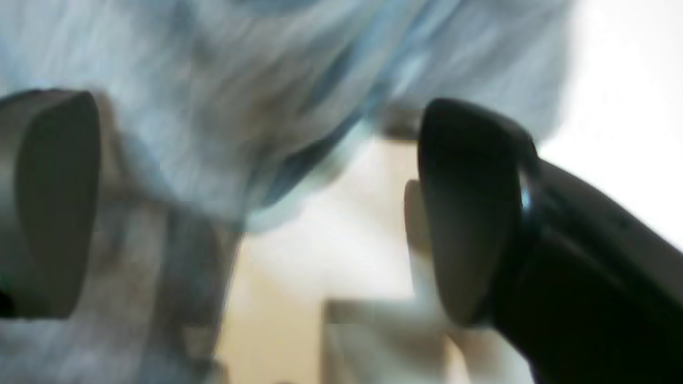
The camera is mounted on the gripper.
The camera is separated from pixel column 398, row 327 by 17.2 centimetres.
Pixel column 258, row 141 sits 16.6 centimetres from the camera.
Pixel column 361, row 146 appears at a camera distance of 17.2 centimetres.
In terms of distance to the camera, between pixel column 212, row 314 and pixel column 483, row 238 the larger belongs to pixel column 212, row 314.
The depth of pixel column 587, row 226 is 7.2 centimetres.
